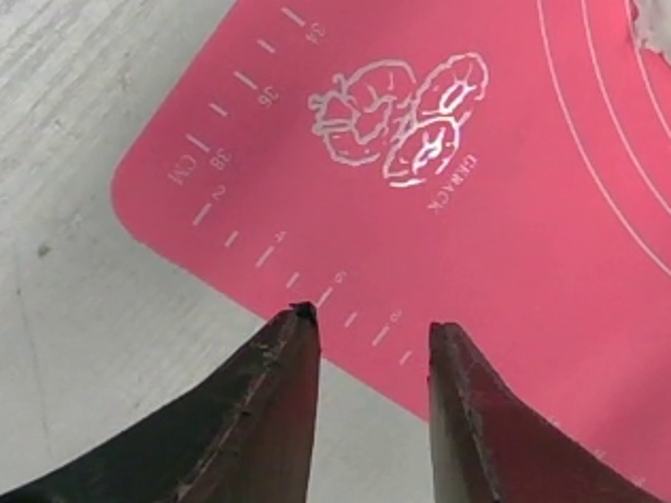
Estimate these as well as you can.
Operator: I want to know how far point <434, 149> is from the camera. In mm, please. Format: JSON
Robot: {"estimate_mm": 236}
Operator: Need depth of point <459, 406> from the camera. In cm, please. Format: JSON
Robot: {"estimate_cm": 10.3}
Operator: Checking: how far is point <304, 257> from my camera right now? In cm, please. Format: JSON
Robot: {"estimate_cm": 23.9}
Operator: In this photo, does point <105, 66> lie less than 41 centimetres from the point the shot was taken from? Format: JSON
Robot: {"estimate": true}
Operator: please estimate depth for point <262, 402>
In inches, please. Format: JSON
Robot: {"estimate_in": 4.1}
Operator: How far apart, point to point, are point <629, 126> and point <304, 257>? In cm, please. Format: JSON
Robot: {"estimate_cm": 9.4}
